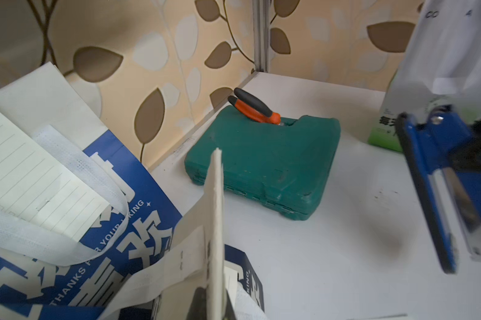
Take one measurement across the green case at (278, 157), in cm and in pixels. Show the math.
Real span ≈ 23.3 cm
Edge pixels: (203, 134), (328, 173)
Apparent span = √((328 - 203)² + (173 - 134)²) = 131 px
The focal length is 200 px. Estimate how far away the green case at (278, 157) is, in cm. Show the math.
Distance = focal length × real span / apparent span = 200 × 23.3 / 131 = 35.6 cm
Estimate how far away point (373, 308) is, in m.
0.242
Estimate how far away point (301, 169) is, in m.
0.315
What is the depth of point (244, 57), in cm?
62.3
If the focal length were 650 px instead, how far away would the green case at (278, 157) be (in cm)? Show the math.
Distance = focal length × real span / apparent span = 650 × 23.3 / 131 = 115.6 cm
